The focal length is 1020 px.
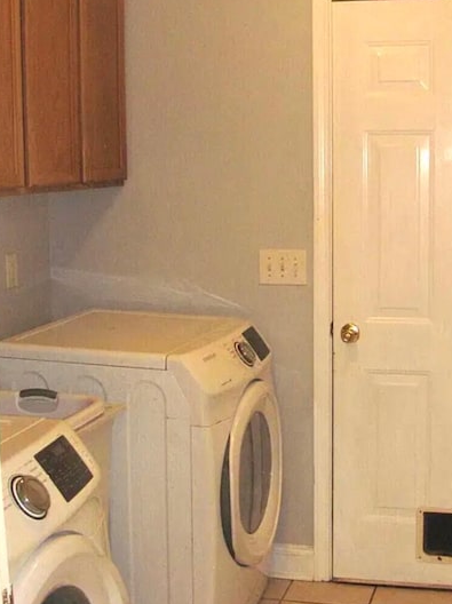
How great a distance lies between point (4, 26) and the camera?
110 inches

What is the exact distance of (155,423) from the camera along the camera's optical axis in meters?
2.92

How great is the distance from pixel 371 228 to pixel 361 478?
0.86 meters

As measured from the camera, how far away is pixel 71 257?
12.1ft

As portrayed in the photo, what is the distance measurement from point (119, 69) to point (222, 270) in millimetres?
769

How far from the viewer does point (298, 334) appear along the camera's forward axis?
11.4 feet

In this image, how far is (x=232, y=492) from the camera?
297 cm

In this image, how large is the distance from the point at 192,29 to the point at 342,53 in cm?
52

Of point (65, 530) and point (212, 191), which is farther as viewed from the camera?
point (212, 191)

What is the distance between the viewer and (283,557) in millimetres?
3578

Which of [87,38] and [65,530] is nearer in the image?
[65,530]

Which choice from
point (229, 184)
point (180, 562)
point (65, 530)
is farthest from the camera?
point (229, 184)

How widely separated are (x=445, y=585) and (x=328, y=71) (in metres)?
1.78

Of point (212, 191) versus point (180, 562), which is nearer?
point (180, 562)

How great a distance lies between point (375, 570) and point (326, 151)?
145 centimetres

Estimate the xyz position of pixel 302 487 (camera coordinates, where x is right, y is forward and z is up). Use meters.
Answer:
(0.27, 3.55, -0.65)

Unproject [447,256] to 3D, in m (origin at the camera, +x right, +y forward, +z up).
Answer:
(0.73, 3.33, 0.15)

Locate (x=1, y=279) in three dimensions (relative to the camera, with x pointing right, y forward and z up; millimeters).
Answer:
(-737, 3409, 73)

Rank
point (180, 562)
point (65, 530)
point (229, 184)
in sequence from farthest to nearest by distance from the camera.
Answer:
point (229, 184)
point (180, 562)
point (65, 530)

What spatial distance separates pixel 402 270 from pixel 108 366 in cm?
106

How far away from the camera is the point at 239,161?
11.4 feet

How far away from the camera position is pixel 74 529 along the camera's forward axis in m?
2.18

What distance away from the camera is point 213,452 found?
2.90m
